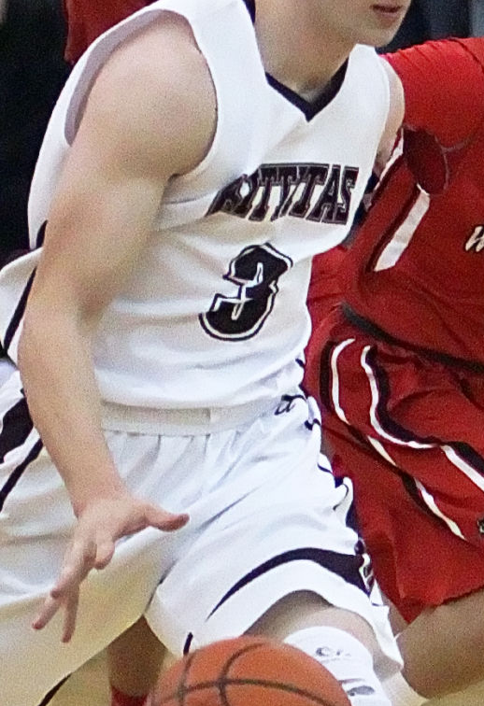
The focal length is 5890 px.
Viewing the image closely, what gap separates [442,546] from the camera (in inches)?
354

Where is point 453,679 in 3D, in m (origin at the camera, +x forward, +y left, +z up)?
(9.00, -0.32, -0.50)

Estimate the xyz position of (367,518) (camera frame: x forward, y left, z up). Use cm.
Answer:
(911, -19, -26)

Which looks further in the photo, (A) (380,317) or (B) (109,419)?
(A) (380,317)

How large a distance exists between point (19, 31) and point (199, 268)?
525 inches

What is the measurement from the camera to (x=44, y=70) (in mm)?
20273

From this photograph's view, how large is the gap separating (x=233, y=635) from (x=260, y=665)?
13.6 inches

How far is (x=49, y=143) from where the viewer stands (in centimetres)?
700

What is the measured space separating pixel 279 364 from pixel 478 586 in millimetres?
1933

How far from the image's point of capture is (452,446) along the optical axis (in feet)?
29.4

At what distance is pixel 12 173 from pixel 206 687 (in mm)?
14768

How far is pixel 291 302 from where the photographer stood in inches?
278

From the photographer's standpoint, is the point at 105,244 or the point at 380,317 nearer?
the point at 105,244

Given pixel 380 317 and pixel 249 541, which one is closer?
pixel 249 541

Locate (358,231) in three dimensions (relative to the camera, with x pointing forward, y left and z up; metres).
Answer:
(9.56, -0.19, 0.20)

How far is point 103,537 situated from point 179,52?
0.84 metres

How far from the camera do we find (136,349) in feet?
22.4

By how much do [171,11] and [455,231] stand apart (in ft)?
7.52

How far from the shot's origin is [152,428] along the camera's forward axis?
22.4 feet

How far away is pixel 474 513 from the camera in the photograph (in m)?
8.86

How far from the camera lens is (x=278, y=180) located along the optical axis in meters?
6.82
